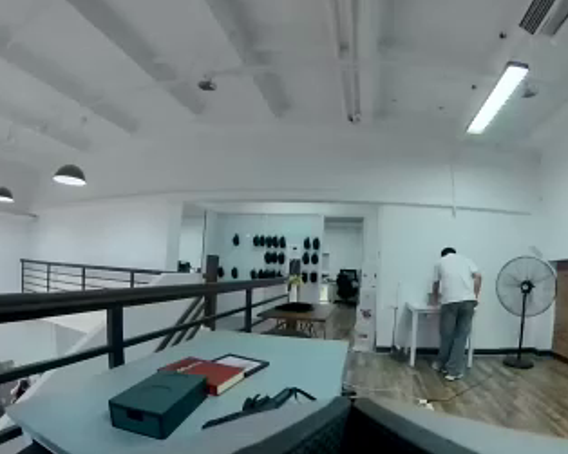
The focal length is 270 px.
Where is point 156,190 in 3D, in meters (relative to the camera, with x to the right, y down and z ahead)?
(-2.341, -0.687, 5.013)

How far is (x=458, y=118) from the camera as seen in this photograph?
3406 millimetres

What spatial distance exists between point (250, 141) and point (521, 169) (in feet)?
14.556

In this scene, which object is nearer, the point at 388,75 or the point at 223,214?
the point at 388,75

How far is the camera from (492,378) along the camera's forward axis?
2.125 m

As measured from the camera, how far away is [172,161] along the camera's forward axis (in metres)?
5.055

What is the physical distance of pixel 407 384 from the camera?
230.9 cm

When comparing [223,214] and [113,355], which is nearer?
[113,355]

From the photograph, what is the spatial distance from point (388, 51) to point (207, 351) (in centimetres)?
331.7

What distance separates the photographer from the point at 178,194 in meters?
4.883

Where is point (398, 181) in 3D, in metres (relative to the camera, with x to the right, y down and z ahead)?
(1.664, -0.707, 3.789)

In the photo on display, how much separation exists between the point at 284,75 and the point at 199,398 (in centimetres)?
385.3

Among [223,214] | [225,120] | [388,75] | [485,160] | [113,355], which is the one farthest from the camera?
[223,214]

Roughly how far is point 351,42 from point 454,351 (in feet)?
11.600

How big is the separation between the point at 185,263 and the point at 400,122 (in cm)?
492.6

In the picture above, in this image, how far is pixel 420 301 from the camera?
3.345 metres

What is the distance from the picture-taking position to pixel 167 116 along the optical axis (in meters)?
4.692

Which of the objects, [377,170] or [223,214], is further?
[223,214]

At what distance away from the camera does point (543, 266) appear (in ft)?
8.743

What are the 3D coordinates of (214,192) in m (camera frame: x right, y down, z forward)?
(-1.168, -0.582, 4.674)

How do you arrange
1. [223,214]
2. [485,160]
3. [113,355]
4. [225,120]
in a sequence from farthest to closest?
[223,214], [225,120], [485,160], [113,355]

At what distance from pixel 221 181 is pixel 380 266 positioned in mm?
2936

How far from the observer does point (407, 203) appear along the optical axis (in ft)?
12.107
